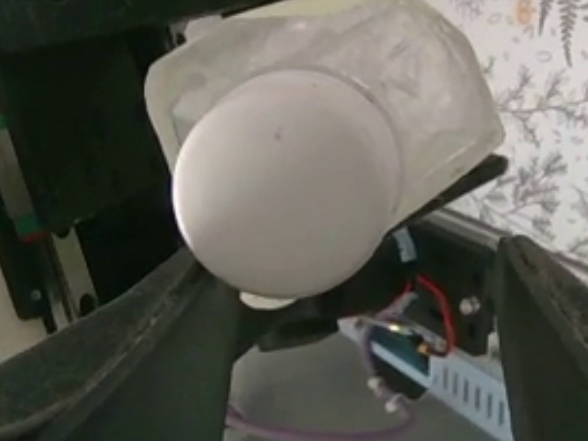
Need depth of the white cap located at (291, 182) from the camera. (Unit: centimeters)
12.8
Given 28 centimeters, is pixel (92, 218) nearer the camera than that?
Yes.
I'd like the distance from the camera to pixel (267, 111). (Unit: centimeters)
12.7
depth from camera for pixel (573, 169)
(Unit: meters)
0.462
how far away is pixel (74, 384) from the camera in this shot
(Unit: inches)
3.4
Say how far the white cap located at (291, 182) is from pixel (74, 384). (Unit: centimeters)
5.1
